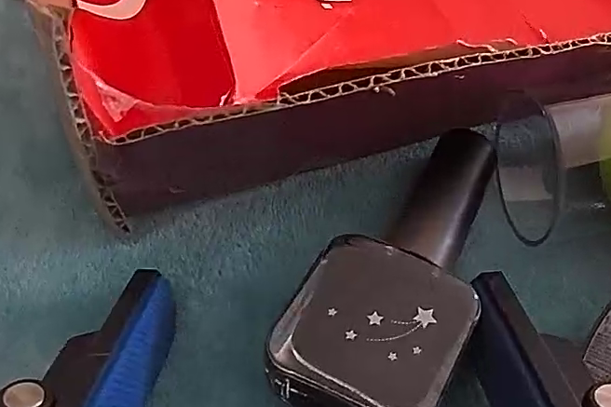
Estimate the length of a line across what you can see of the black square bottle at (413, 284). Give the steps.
Physical span: about 3.1 cm
Opposite edges: (332, 241), (476, 318)
Span in pixels = sqrt((476 - 332)^2 + (318 - 241)^2) = 163 px
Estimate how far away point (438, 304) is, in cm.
9.9
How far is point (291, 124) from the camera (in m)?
0.11
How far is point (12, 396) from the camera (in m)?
0.07
